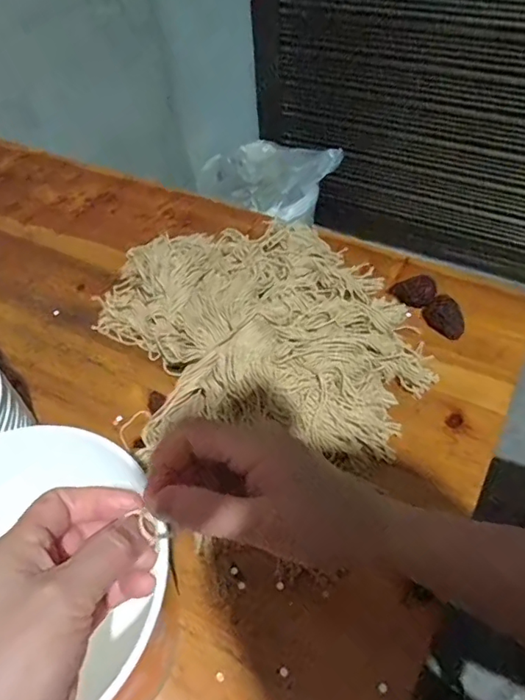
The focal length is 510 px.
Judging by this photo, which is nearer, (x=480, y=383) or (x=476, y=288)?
(x=480, y=383)

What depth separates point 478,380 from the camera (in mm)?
462

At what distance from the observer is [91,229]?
662 millimetres

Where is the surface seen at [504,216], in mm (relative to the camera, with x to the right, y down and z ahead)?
(653, -361, 1378)

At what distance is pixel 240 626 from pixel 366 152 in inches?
55.84

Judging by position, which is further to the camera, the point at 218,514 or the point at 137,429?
the point at 137,429

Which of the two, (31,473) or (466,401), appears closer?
(31,473)

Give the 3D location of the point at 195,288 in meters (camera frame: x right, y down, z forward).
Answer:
(-0.066, -0.060, 0.501)

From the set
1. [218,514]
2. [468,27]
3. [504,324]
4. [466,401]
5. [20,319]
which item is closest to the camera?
[218,514]

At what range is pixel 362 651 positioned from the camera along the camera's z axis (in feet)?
1.098

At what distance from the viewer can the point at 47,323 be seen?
1.800 feet

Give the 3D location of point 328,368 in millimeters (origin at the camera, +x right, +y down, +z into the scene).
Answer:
(54, 15, 417)

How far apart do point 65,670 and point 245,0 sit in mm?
1593

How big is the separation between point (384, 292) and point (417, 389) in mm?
124

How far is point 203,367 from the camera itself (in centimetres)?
44.5

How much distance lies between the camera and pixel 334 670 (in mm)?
331

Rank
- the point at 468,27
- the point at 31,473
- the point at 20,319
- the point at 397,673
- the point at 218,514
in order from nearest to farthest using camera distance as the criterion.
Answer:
the point at 218,514, the point at 31,473, the point at 397,673, the point at 20,319, the point at 468,27

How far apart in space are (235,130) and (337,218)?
1.448 ft

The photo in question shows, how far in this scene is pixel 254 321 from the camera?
1.437ft

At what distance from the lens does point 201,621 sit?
35.2 centimetres

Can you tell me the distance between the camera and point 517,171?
4.149 feet

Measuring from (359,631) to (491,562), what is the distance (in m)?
0.098

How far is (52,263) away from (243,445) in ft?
1.525
